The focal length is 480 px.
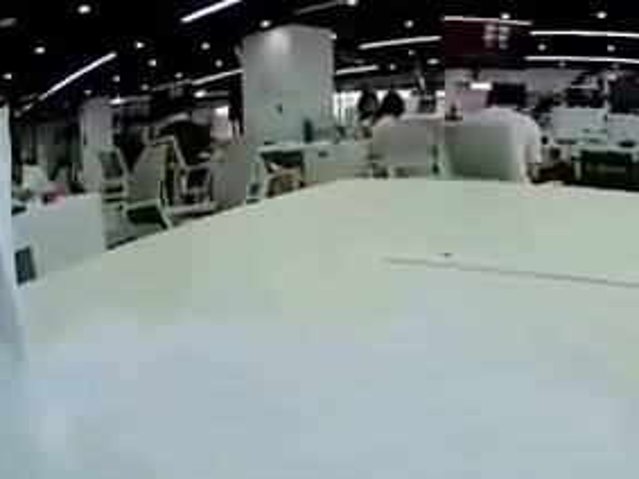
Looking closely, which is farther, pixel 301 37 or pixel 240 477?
pixel 301 37

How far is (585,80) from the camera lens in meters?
4.705

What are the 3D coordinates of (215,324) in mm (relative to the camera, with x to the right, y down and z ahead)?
(-84, 63, 366)

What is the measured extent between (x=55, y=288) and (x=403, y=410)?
494 millimetres

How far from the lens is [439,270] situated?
1.407 feet

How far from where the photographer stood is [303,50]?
535.8cm

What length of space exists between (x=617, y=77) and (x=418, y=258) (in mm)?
5389

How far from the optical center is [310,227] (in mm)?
674

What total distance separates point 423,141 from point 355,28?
2525 millimetres

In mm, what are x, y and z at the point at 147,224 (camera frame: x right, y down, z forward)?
(-1145, -118, 3006)

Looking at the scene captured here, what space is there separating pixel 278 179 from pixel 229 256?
3.317m

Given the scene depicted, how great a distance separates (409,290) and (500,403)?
17.8cm

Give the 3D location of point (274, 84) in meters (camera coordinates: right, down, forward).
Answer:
(-0.613, -1.817, 5.464)

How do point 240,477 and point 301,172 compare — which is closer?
point 240,477

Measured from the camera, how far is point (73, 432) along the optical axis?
234mm

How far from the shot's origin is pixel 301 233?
631mm

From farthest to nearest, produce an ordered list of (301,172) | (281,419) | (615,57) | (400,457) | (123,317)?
1. (615,57)
2. (301,172)
3. (123,317)
4. (281,419)
5. (400,457)

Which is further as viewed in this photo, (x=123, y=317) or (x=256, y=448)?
(x=123, y=317)

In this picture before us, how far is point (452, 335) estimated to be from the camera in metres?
0.297

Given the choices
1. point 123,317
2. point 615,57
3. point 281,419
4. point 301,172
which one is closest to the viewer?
point 281,419

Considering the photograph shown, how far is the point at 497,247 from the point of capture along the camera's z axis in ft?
1.575

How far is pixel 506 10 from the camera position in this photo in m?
4.964

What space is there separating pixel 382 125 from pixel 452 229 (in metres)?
3.300
